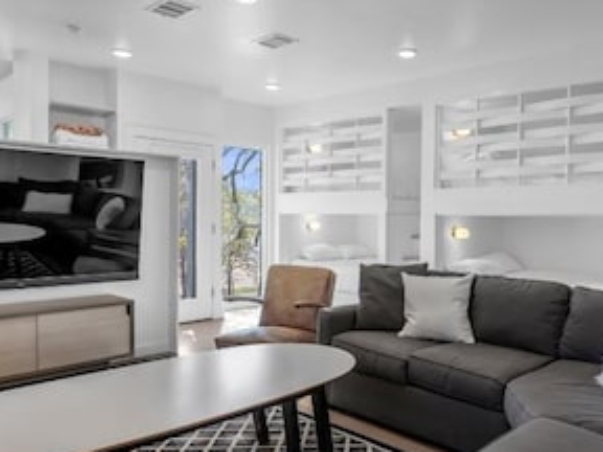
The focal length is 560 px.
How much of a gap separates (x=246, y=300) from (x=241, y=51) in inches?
142

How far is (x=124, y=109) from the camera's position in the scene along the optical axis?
5929 mm

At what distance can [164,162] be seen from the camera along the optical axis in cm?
528

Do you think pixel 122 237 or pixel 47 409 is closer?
pixel 47 409

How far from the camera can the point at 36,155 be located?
451 centimetres

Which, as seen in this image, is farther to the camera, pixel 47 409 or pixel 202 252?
pixel 202 252

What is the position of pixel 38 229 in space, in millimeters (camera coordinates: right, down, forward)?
(-1888, 19, 4603)

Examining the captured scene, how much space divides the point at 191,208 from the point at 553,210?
3872mm

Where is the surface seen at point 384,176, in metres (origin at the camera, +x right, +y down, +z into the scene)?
(0.90, -0.52, 5.81)

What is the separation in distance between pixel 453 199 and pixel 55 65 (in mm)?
3893

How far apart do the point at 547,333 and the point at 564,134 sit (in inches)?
82.2

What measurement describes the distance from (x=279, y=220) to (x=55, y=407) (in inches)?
194

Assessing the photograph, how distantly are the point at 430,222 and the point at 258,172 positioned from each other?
2804mm

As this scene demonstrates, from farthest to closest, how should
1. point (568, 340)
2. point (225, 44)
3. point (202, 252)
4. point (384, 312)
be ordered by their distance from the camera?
1. point (202, 252)
2. point (225, 44)
3. point (384, 312)
4. point (568, 340)

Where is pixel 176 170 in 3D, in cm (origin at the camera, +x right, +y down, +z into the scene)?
(-104, -50, 524)

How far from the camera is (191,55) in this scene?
5.20 m

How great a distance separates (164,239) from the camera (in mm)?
5307

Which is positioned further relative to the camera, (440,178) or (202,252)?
(202,252)

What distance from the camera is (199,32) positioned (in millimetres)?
4515

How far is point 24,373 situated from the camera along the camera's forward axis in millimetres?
4139

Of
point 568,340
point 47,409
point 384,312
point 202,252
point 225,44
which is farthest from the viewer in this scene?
point 202,252

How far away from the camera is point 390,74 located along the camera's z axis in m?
5.44

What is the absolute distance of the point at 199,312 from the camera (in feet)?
21.5
